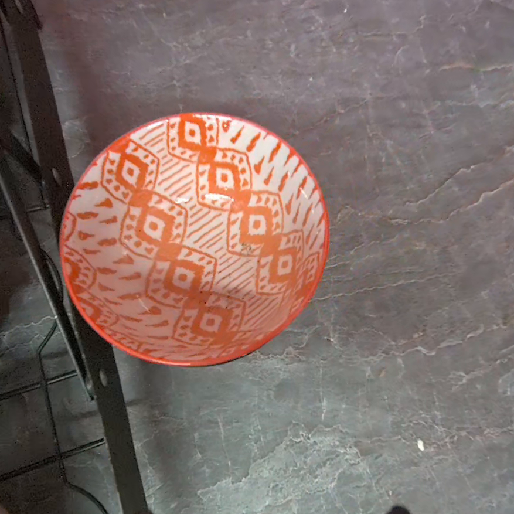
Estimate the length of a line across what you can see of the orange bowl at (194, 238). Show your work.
Real size ≈ 11.6 cm
Edge pixels: (60, 240), (329, 240)
Size in pixels = 329 - 60 = 269 px
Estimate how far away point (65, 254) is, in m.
0.17
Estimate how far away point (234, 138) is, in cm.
19.6
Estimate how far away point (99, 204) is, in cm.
18.8
